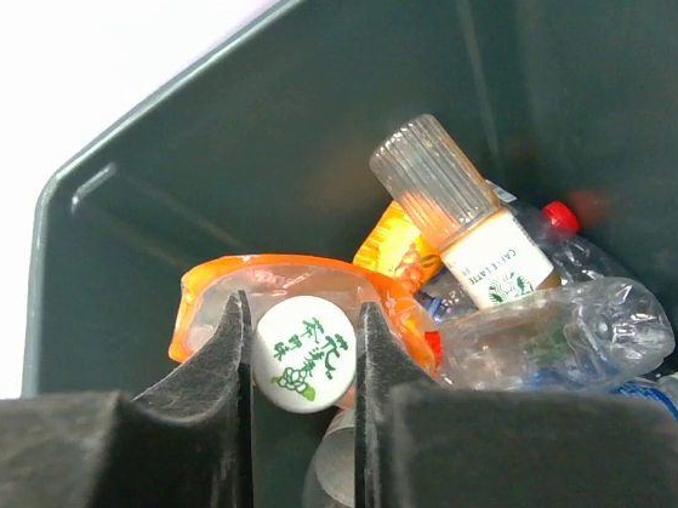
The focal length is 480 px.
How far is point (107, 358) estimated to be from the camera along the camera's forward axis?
25.4 cm

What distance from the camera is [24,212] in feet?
0.957

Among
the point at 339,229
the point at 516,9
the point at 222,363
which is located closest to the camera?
the point at 222,363

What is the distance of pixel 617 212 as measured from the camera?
0.933ft

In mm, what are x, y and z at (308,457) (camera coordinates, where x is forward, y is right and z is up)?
(356, -23, -153)

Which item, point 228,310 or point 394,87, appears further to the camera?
point 394,87

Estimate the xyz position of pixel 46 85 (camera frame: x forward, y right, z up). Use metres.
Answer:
(0.242, -0.152, 0.087)

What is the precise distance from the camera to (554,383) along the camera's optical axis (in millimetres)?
223

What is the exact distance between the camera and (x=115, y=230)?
0.988ft

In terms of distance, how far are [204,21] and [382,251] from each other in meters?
0.182

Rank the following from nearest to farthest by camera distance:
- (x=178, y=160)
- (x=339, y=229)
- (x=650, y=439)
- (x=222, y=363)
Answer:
1. (x=650, y=439)
2. (x=222, y=363)
3. (x=178, y=160)
4. (x=339, y=229)

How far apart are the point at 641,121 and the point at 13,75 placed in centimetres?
30.3

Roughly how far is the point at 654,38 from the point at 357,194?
8.40 inches

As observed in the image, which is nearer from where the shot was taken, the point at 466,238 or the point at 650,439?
the point at 650,439

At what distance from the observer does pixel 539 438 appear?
0.119 feet

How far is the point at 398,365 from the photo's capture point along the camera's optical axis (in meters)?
0.094

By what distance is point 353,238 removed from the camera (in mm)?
391

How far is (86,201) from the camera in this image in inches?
11.15

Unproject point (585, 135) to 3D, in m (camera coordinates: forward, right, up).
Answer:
(0.270, 0.141, 0.068)

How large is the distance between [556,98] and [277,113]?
166 mm

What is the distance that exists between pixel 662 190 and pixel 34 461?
0.267m

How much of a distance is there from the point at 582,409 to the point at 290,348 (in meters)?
0.099

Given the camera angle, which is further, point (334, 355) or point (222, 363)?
point (334, 355)
